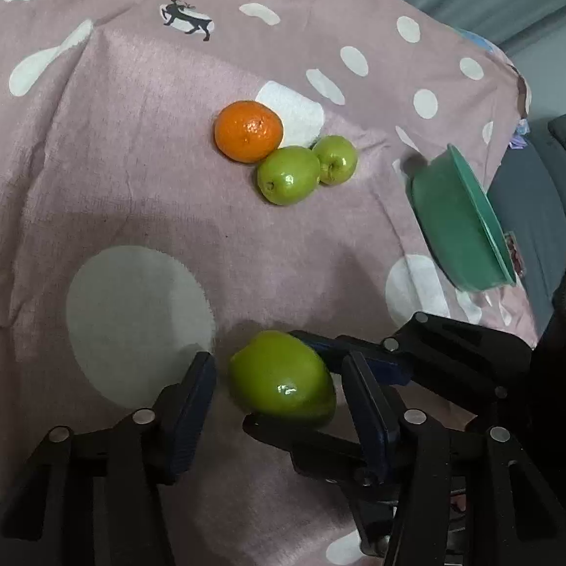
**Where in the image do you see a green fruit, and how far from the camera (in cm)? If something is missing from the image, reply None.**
(272, 387), 10 cm

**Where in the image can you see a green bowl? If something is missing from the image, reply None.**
(449, 219)

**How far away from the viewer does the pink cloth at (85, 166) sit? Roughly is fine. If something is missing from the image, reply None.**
11 cm

